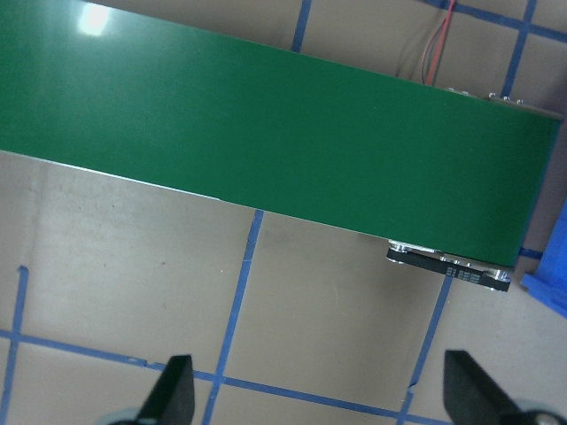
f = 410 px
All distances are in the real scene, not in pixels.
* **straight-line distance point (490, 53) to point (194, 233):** 381mm
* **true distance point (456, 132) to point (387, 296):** 206mm
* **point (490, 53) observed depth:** 445mm
